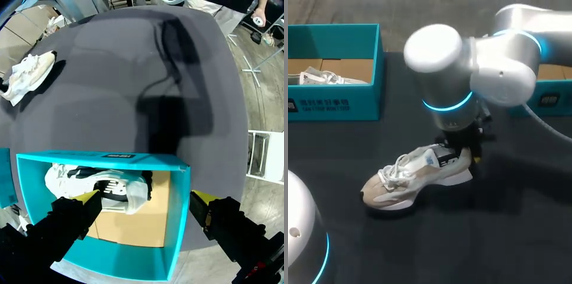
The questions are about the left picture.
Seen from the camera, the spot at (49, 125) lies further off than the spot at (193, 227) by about 51 mm.
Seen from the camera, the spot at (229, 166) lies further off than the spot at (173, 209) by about 53 mm.
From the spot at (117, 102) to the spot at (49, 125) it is 250 mm.
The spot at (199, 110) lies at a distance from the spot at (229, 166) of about 172 mm.
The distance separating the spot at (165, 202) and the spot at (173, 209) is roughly 67 mm.
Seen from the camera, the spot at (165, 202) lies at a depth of 284 mm.
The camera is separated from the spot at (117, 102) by 303 mm.
